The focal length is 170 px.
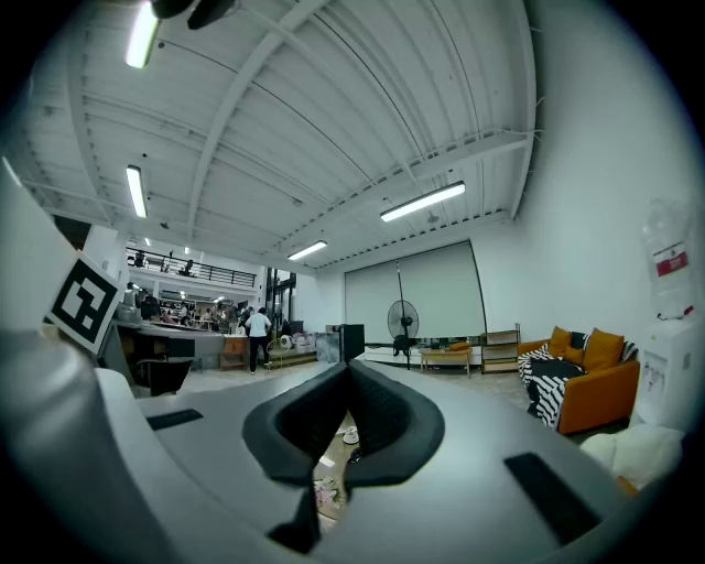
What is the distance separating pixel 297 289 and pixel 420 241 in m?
4.462

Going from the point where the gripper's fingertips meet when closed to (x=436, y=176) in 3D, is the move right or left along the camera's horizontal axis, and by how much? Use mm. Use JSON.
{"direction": "right", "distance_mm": 1138}

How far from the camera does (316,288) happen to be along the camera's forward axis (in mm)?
5301

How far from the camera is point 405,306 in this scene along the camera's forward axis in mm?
2767

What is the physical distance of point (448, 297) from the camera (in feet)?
10.149

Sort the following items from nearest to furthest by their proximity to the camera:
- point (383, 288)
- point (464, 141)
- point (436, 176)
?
point (464, 141)
point (436, 176)
point (383, 288)

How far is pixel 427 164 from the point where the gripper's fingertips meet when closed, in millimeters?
2225

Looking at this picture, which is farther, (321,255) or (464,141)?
(321,255)

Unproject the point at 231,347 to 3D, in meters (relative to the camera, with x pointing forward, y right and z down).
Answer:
(2.849, -2.483, 1.442)

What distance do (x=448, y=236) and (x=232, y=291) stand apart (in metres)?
8.883

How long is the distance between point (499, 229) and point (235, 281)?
9.805 meters

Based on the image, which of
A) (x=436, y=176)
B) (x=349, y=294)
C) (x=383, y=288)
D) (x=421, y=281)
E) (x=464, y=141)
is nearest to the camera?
(x=464, y=141)

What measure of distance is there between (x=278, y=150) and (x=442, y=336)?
13.211 ft

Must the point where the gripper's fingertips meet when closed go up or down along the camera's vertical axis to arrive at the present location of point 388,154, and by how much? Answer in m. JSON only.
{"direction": "up", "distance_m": 1.443}

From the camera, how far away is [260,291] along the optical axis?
280.37 inches

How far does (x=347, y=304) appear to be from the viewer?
464.1 centimetres

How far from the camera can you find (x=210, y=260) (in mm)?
6513

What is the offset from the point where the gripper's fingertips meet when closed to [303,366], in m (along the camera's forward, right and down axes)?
(3.451, -1.133, 2.029)

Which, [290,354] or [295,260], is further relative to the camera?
[295,260]

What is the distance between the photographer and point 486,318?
2489 mm

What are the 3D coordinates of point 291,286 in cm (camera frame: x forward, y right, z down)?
(621.8, -235.1, 34.8)

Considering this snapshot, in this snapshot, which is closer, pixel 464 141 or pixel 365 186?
pixel 464 141

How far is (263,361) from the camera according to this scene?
10.818ft

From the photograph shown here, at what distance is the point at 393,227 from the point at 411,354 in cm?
262.3

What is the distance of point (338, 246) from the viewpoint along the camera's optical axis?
3.872m

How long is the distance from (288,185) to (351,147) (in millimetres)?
981

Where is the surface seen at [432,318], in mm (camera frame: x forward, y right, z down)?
(3243, 1695, 863)
